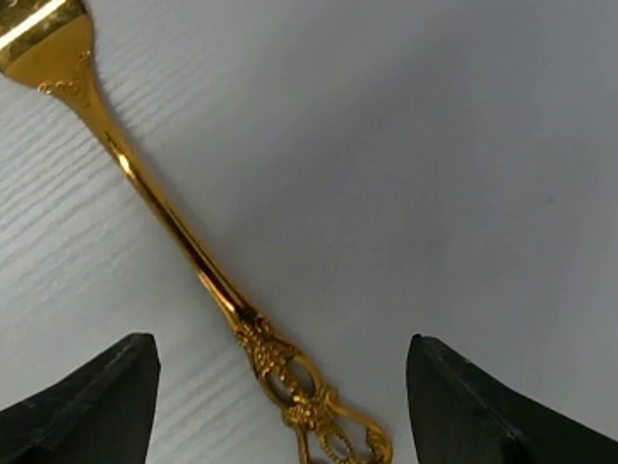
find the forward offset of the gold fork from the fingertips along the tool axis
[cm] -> around 5.5 centimeters
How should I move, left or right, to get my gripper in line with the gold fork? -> left
